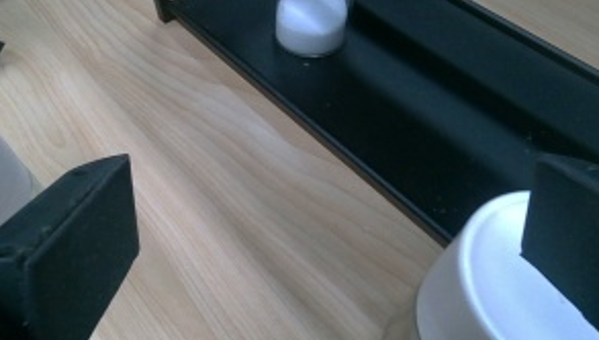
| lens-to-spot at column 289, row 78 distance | 32.1 cm. |
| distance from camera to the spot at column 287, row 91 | 31.6 cm. |
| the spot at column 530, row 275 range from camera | 13.0 cm. |
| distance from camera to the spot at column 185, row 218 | 27.6 cm. |
